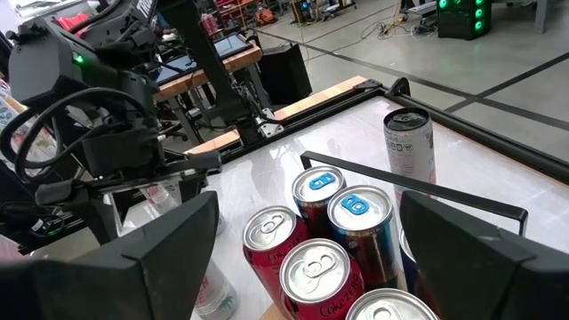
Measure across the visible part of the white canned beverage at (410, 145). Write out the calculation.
Physical size ≈ 5.4 cm
Endpoints: (387, 148), (433, 144)
Size in the image = √((433 - 387)² + (148 - 144)²) = 46 px
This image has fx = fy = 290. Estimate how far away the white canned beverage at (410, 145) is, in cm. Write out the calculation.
Depth = focal length · physical size / size in the image = 290 · 5.4 / 46 = 34.0 cm
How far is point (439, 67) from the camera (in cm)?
267.9
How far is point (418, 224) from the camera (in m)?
0.101
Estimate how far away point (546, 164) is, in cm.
40.7
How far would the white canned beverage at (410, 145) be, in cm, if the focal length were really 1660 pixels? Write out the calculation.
Depth = focal length · physical size / size in the image = 1660 · 5.4 / 46 = 194.9 cm
